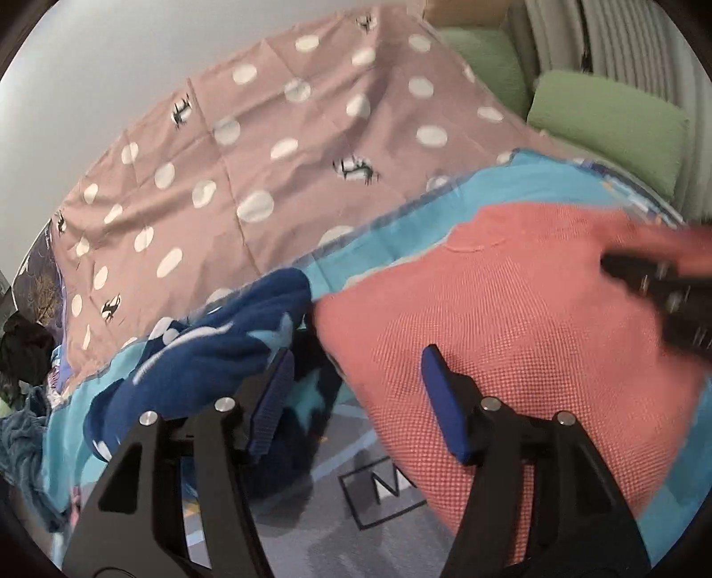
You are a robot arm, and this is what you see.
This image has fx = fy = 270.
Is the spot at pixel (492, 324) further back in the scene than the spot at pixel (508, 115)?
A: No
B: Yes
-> A
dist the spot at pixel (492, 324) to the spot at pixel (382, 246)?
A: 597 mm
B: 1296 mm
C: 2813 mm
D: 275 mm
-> D
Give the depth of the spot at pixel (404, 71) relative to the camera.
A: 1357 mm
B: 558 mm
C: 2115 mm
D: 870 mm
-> B
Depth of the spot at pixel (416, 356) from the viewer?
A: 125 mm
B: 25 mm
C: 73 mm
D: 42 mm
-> A
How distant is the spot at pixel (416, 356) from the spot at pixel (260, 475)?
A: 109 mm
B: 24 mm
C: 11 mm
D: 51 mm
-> A
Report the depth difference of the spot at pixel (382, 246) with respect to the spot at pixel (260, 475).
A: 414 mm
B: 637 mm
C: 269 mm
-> C
